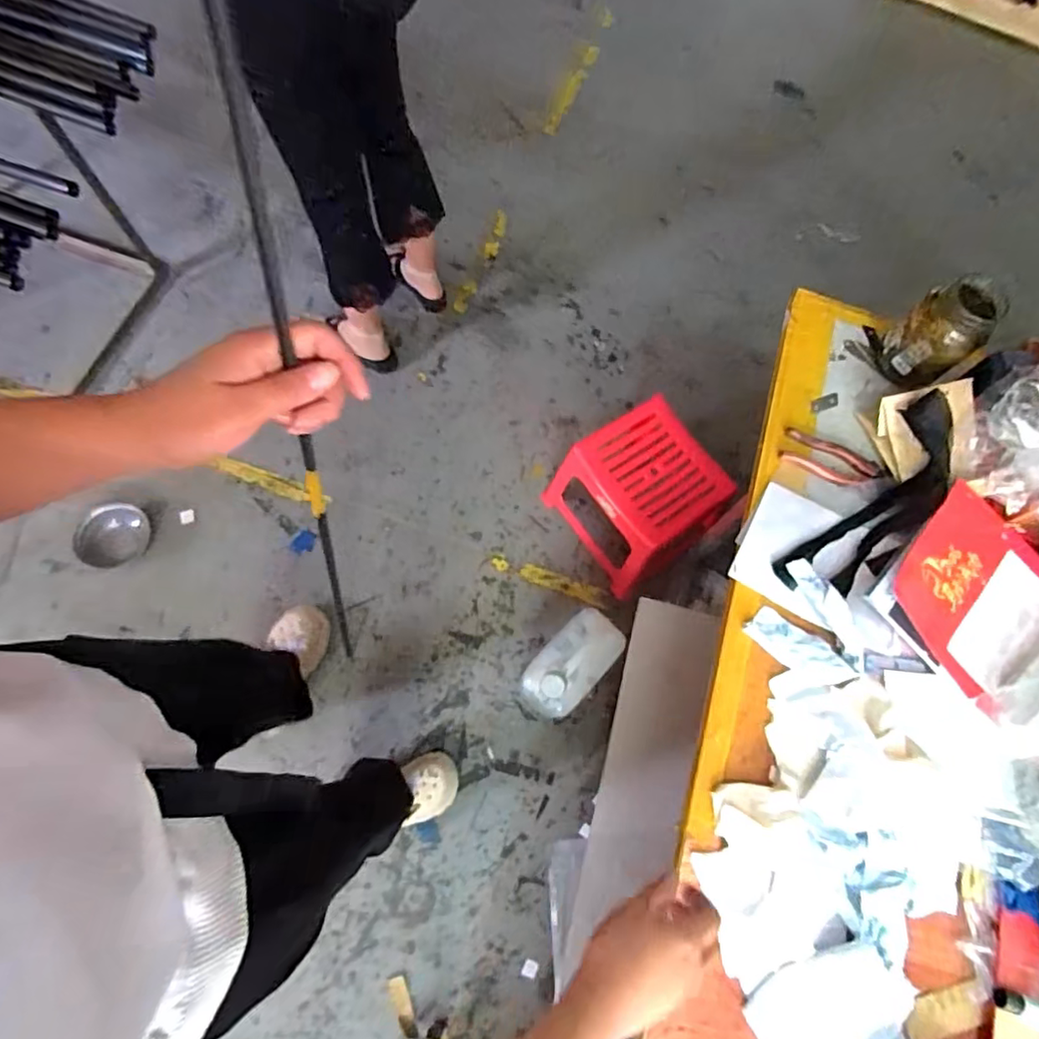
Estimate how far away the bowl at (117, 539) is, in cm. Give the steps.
Edge pixels: (73, 535), (152, 535)
Physical span ≈ 17.0 cm
Apparent span = 152 − 73 = 79 px
Focal length ≈ 590 px
Depth = focal length × physical span ÷ apparent span = 590 × 17.0 ÷ 79 = 127.0 cm
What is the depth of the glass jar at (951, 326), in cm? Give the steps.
Edge pixels: (887, 375), (993, 289)
Physical span ≈ 16.5 cm
Apparent span = √((993 − 887)² + (375 − 289)²) = 136 px
Depth = focal length × physical span ÷ apparent span = 590 × 16.5 ÷ 136 = 71.6 cm
